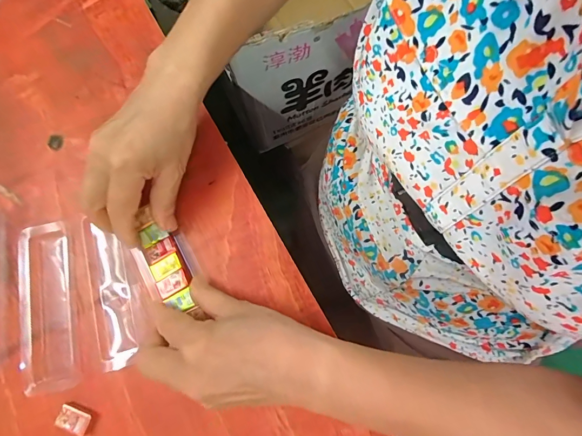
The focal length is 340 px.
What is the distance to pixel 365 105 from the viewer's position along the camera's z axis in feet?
0.825

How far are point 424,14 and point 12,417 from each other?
1.354 ft

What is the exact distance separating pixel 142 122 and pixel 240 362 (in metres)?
0.175

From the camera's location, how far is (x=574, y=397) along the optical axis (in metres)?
0.204

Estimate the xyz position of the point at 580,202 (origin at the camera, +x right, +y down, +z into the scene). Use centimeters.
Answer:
(13.0, -0.7, 15.4)

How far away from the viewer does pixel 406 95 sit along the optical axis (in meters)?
0.219

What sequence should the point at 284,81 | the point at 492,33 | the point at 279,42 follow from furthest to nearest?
the point at 284,81
the point at 279,42
the point at 492,33

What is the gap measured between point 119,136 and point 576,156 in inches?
10.37

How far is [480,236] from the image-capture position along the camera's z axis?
0.215 meters

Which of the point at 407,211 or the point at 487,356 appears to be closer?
the point at 407,211

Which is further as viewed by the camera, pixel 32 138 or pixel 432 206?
pixel 32 138

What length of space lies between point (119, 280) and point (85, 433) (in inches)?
4.65

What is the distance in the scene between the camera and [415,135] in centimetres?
22.3

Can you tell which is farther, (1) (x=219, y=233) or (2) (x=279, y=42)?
(2) (x=279, y=42)

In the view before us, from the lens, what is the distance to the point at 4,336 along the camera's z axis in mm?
289

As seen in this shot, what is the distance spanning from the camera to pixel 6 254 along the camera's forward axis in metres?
0.301

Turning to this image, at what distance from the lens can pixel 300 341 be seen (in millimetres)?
218

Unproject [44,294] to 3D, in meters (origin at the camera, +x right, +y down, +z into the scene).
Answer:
(-0.213, 0.066, 0.295)

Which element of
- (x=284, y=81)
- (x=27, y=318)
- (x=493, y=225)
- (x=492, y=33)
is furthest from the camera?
(x=284, y=81)

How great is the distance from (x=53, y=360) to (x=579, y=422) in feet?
1.216

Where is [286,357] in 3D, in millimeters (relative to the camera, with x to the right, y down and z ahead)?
(-3, 87, 213)

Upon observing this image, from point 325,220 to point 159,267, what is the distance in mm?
198

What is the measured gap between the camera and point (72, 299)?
0.970ft
